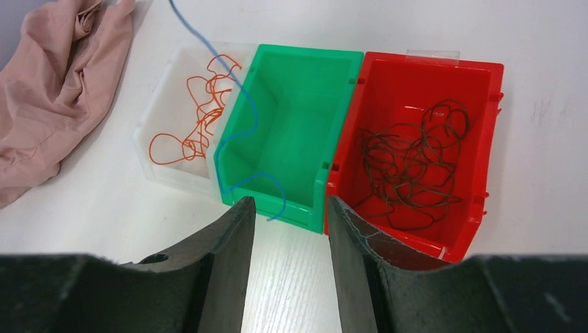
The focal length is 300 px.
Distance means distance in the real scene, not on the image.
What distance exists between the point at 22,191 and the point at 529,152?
0.699 meters

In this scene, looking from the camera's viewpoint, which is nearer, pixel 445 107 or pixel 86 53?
pixel 445 107

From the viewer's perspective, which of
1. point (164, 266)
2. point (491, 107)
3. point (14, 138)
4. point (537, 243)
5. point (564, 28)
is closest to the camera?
point (164, 266)

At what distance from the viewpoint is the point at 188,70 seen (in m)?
0.392

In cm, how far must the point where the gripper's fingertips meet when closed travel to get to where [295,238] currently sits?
19.5

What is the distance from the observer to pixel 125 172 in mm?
438

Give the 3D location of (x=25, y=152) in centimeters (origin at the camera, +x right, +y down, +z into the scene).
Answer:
(-40.5, -2.2, 45.0)

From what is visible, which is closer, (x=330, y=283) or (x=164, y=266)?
(x=164, y=266)

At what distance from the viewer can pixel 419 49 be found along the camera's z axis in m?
0.366

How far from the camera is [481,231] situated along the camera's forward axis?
0.931ft

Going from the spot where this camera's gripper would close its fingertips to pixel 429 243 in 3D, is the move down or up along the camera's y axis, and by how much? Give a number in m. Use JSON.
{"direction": "down", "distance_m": 0.048}

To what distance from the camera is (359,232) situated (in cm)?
9.6

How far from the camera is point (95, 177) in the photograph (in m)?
0.452

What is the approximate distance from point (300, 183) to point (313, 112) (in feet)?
0.304

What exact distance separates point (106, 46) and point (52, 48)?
0.105 meters

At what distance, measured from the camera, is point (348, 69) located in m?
0.311

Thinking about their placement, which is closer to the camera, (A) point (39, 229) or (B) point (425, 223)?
(B) point (425, 223)

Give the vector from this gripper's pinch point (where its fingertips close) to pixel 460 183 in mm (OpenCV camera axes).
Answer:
(151, -2, 117)

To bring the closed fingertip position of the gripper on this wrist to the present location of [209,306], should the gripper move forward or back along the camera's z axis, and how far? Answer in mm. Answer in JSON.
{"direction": "back", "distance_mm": 84}

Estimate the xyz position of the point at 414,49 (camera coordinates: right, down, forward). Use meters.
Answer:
(0.151, -0.145, 0.367)

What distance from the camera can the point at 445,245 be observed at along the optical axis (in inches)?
10.06

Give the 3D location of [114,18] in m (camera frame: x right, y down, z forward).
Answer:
(-0.305, -0.255, 0.507)

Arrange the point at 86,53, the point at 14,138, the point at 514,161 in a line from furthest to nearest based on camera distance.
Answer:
the point at 86,53 > the point at 14,138 > the point at 514,161

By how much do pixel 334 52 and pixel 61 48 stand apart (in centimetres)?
51.1

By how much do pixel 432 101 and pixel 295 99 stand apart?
0.163 m

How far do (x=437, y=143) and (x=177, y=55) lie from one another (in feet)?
1.066

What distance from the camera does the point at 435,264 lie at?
0.067 m
